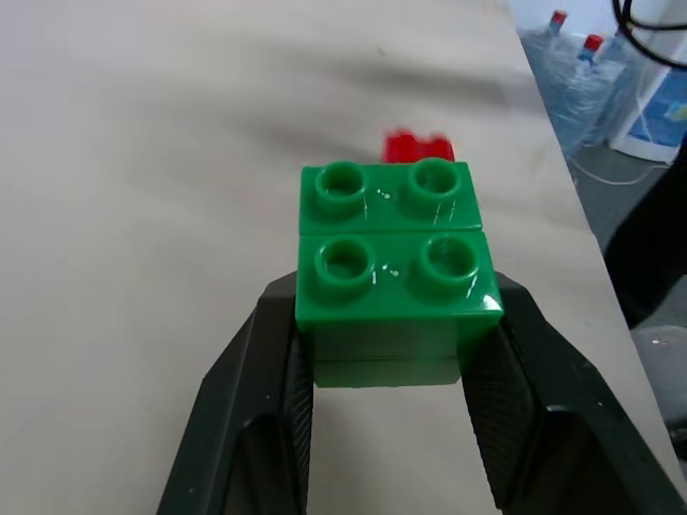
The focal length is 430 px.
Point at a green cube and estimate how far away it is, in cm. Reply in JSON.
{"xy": [391, 268], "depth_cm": 7.3}
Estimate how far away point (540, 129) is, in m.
0.301
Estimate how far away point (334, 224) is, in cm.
7.8
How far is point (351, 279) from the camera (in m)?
0.068
